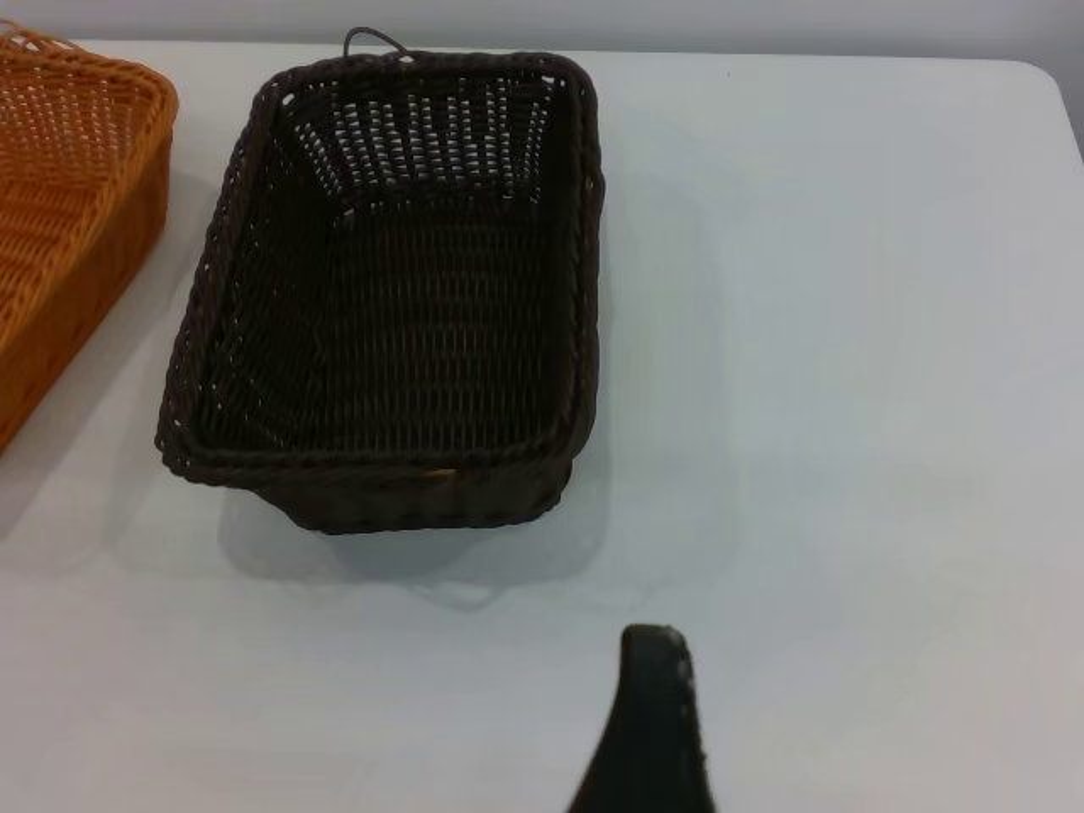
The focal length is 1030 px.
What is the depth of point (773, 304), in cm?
60.3
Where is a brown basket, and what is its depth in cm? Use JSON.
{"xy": [68, 204], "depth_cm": 67.0}
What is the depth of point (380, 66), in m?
0.597
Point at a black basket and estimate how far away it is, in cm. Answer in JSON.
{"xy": [407, 288], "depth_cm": 61.2}
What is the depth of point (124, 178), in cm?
58.6
